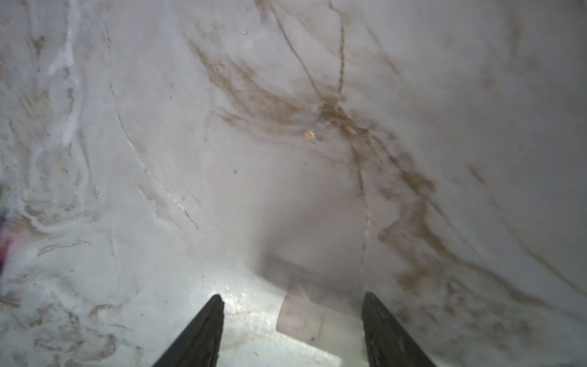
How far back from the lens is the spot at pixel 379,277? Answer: Depth: 9.6cm.
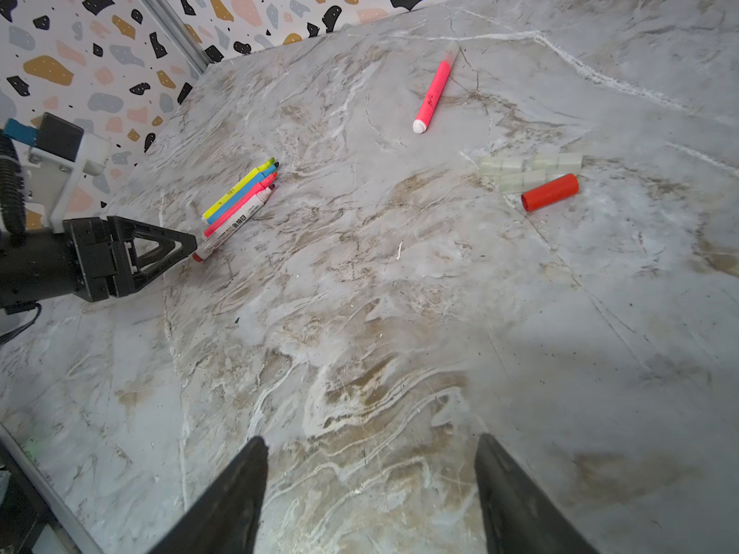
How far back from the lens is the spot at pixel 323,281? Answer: Depth: 30.7cm.
